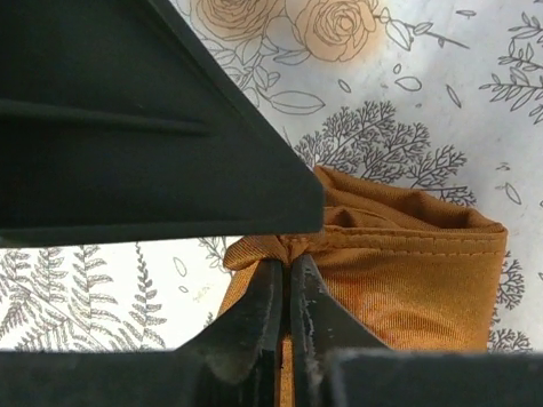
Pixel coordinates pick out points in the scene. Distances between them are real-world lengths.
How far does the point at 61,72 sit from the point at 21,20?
0.037ft

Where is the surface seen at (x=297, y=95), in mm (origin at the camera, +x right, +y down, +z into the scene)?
(10, -39, 178)

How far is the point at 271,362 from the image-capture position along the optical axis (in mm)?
74

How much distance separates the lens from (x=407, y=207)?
0.521ft

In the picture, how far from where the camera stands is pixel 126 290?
0.692 feet

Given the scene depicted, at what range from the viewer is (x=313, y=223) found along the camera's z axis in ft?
0.394

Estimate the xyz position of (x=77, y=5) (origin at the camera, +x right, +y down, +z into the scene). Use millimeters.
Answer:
(-37, -38, 96)

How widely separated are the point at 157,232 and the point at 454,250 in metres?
0.087

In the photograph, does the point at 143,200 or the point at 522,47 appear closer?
the point at 143,200

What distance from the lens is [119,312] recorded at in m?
0.213

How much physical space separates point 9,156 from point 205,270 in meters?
0.112

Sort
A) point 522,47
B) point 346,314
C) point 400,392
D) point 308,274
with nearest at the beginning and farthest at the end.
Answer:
point 400,392, point 346,314, point 308,274, point 522,47

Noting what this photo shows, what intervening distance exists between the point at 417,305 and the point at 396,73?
7.7 cm

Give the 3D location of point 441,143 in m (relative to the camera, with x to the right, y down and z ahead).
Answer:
(0.057, -0.020, 0.162)

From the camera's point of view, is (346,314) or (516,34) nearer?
(346,314)

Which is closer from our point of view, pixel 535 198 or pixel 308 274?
pixel 308 274

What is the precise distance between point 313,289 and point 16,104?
0.226 feet

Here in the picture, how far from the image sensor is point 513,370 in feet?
0.104

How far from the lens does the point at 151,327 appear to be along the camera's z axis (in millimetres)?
207

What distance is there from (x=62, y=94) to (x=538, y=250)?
0.142 meters

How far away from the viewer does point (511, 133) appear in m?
0.154

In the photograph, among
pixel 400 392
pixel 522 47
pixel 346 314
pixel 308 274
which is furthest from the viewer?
pixel 522 47

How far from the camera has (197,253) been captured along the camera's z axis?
0.647 feet
